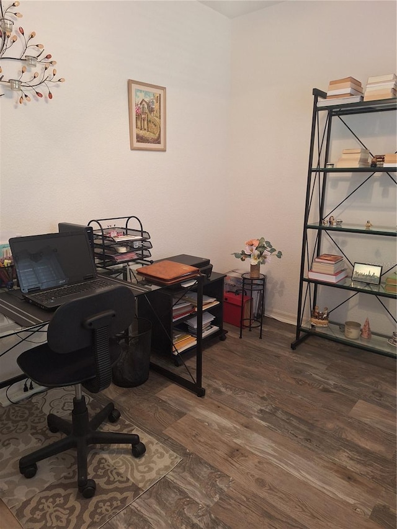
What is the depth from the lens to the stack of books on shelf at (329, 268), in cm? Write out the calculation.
Opposite edges: (308, 272), (347, 272)
Physical span across the line of sight ≈ 29.5 cm
Apparent span = 347 − 308 = 39 px
Focal length ≈ 360 px
Depth = focal length × physical span ÷ apparent span = 360 × 29.5 ÷ 39 = 272.3 cm
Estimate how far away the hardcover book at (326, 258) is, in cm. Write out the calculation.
Opposite edges: (316, 257), (342, 259)
Physical span across the line of sight ≈ 20.5 cm
Apparent span = √((342 − 316)² + (259 − 257)²) = 26 px
Depth = focal length × physical span ÷ apparent span = 360 × 20.5 ÷ 26 = 283.8 cm
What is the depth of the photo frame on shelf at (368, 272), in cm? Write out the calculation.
Opposite edges: (352, 271), (381, 276)
Physical span across the line of sight ≈ 21.9 cm
Apparent span = √((381 − 352)² + (276 − 271)²) = 29 px
Depth = focal length × physical span ÷ apparent span = 360 × 21.9 ÷ 29 = 271.9 cm
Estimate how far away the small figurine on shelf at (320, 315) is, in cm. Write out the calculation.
Opposite edges: (317, 305), (317, 326)
Physical span across the line of sight ≈ 16.9 cm
Apparent span = 326 − 305 = 21 px
Depth = focal length × physical span ÷ apparent span = 360 × 16.9 ÷ 21 = 289.7 cm
